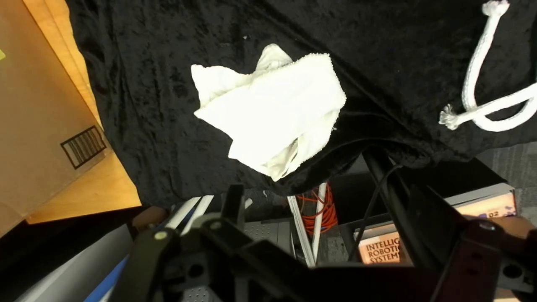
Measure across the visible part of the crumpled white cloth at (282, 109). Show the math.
Real size: about 17.1 cm
Endpoints: (216, 128), (344, 93)
Size in the image = sqrt((344 - 216)^2 + (128 - 93)^2) = 133 px
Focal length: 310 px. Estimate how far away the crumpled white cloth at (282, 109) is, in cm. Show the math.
Depth = focal length * real size / size in the image = 310 * 17.1 / 133 = 39.9 cm
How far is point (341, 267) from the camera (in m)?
0.096
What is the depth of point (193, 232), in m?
0.119
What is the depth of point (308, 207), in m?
1.498
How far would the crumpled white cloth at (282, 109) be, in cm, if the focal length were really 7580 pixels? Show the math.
Depth = focal length * real size / size in the image = 7580 * 17.1 / 133 = 974.6 cm
